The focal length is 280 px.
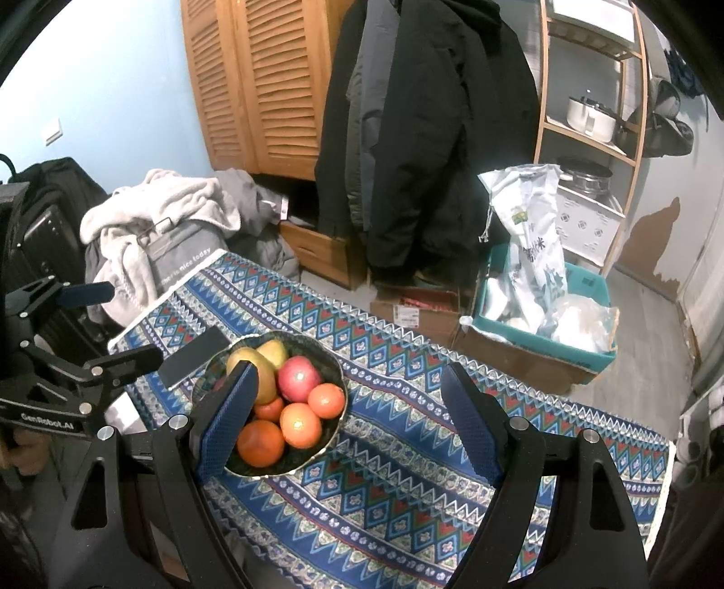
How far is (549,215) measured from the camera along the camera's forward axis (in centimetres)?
49.1

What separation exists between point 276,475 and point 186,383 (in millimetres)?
266

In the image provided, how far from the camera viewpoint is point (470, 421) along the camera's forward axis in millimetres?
83

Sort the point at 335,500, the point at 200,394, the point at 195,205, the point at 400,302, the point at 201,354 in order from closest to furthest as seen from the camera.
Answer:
the point at 335,500 < the point at 200,394 < the point at 201,354 < the point at 195,205 < the point at 400,302

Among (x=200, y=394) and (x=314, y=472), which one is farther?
(x=200, y=394)

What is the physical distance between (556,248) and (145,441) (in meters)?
0.738

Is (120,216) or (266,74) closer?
(120,216)

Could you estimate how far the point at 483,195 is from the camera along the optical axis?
0.515 metres

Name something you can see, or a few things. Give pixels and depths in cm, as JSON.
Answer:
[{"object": "bowl", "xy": [333, 365], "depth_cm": 39.0}, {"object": "blue patterned cloth", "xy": [407, 476], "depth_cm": 29.7}]

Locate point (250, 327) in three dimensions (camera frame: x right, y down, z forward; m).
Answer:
(-0.194, 0.067, 0.517)

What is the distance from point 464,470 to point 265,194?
3.513 ft

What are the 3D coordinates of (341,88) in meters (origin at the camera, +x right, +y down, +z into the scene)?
(-0.019, -0.470, 0.517)

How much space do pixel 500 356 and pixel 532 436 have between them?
54.1 cm

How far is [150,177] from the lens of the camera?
64.3 centimetres

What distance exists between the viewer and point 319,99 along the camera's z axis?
606 mm

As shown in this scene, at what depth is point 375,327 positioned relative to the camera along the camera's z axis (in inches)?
18.44

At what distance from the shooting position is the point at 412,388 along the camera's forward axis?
1.222ft

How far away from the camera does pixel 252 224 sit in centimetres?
89.2
